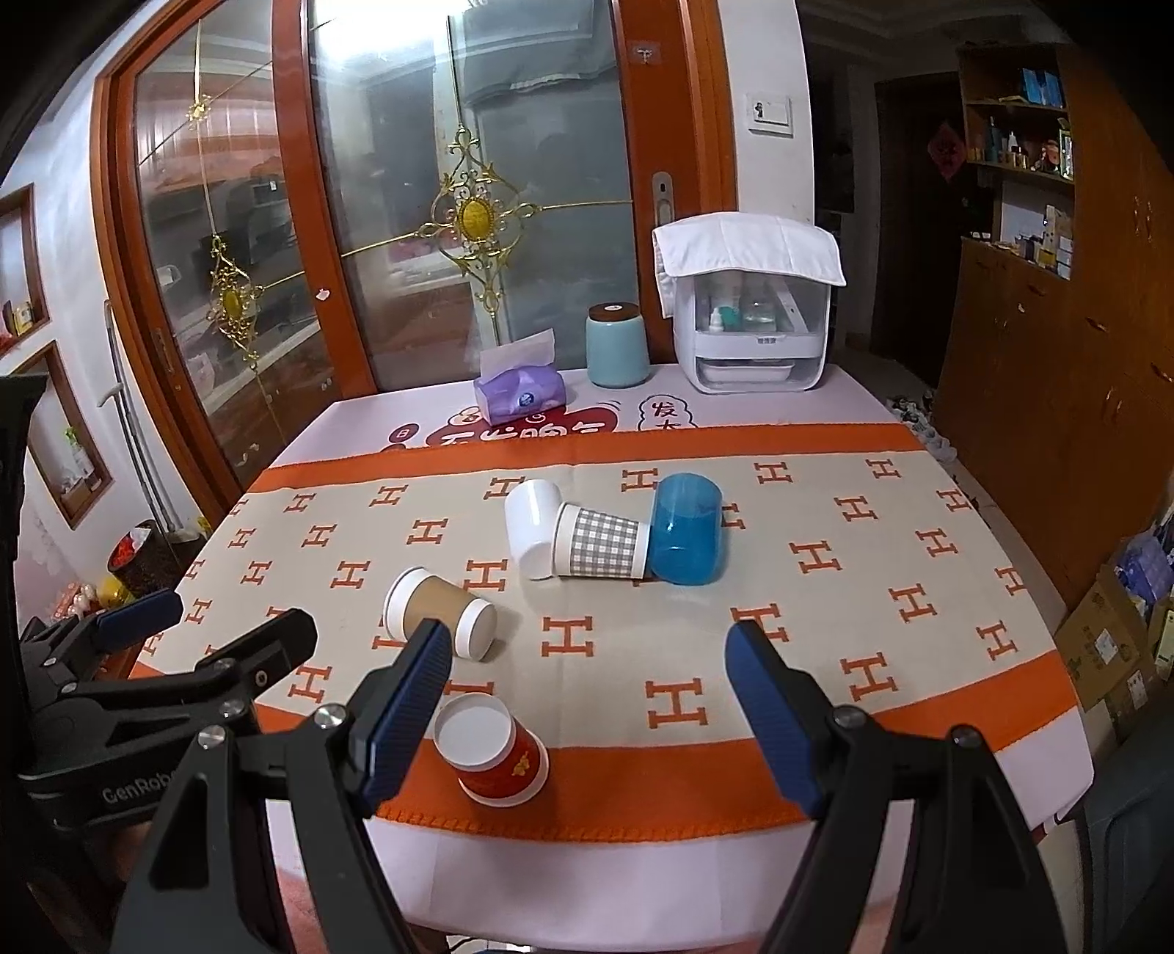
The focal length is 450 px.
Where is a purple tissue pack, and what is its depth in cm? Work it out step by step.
Position in the image: (532, 389)
Edge pixels: (477, 404), (562, 380)
Size in the image = √((562 - 477)² + (404 - 380)²) = 88 px
Physical size ≈ 14.4 cm
Distance = focal length × physical size / size in the image = 450 × 14.4 / 88 = 73.6 cm
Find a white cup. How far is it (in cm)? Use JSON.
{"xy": [532, 505], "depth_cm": 44.5}
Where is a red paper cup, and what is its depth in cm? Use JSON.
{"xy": [503, 763], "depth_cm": 24.2}
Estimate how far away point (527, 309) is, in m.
0.834
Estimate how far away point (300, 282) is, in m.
0.792
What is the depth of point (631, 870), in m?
0.226
